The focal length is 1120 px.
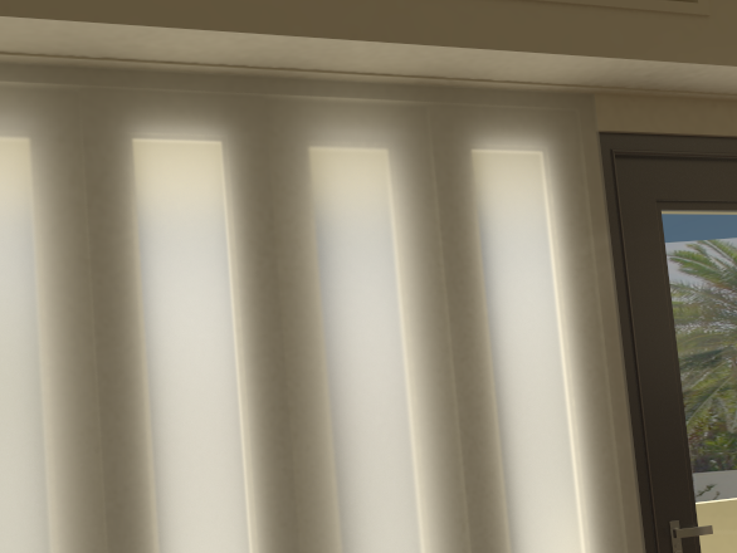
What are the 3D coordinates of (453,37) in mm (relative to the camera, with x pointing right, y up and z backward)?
(246, 698, -3341)

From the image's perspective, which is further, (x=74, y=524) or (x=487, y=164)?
(x=487, y=164)

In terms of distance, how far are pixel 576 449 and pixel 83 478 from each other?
1563 millimetres

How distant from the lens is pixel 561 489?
11.6 feet

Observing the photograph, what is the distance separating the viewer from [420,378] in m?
3.40

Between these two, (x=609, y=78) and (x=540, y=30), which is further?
(x=609, y=78)

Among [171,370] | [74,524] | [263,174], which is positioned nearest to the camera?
[74,524]

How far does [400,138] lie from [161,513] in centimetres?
137

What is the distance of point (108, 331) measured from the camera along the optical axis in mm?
3046

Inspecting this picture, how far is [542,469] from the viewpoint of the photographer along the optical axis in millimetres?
3508

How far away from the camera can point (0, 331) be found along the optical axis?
2.93 m

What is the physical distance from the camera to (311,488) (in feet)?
10.5

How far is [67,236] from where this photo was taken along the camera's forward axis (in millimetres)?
3051

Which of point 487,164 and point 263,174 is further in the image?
point 487,164

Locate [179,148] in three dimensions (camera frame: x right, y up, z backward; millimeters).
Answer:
(-548, 368, -3232)

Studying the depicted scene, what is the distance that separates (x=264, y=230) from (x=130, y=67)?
23.8 inches

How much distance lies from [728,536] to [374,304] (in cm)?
152

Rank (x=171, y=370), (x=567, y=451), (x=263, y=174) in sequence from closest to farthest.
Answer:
(x=171, y=370)
(x=263, y=174)
(x=567, y=451)

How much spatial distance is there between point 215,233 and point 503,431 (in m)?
1.09

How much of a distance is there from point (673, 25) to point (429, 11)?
87 cm

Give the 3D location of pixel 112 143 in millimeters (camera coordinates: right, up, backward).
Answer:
(-725, 375, -3156)

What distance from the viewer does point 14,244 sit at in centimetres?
299

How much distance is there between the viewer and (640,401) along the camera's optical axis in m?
3.72
